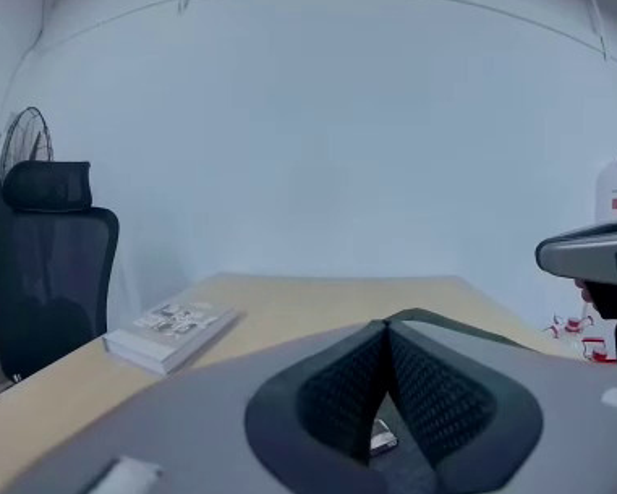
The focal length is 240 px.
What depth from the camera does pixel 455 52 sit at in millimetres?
717

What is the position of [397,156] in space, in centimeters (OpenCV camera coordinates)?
(33.3, -35.0, 84.9)

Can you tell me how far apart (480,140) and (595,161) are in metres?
0.768

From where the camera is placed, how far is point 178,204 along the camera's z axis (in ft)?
3.421

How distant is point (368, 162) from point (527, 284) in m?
0.926

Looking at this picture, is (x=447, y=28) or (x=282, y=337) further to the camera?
(x=447, y=28)

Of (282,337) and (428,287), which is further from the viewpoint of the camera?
(428,287)

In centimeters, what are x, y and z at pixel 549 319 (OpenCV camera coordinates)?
(115.8, 43.2, 83.7)

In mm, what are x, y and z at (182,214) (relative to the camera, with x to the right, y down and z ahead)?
(-545, -124, 1047)

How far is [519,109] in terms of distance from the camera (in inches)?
27.71

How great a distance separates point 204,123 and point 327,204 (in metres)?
0.631

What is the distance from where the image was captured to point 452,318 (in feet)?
1.798

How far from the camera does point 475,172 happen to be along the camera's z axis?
800mm

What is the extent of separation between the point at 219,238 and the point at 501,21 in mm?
1686

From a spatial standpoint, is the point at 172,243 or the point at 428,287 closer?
the point at 428,287

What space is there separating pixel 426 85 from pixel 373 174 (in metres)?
0.452

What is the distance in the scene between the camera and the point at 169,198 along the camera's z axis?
1.047m

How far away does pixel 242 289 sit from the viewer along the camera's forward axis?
0.854 metres

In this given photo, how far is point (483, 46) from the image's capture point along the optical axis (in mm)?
680

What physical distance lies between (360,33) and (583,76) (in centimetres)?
129.1

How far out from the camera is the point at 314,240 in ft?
3.153
